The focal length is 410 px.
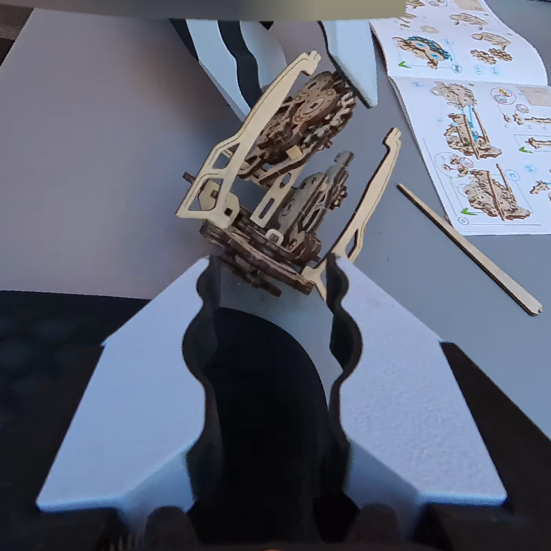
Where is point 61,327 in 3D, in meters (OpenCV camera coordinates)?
(-0.082, 0.020, 0.157)

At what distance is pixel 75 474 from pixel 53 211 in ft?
0.580

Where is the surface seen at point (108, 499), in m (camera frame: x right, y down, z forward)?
(-0.026, 0.034, 0.061)

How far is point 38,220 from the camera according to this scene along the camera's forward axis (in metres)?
0.205

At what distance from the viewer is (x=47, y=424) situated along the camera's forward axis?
0.074 metres

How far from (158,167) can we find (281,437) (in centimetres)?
16.4

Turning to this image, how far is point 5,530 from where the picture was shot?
0.190 ft

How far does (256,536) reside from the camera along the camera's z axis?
12.8 centimetres

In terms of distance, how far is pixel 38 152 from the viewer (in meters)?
0.230

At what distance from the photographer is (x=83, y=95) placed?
0.260 meters

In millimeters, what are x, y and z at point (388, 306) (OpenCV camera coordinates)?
(29, 8, 105)

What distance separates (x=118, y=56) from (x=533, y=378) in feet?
1.042

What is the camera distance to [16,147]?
0.751 feet

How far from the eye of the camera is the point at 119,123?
0.251 metres

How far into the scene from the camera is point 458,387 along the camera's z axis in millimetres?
81
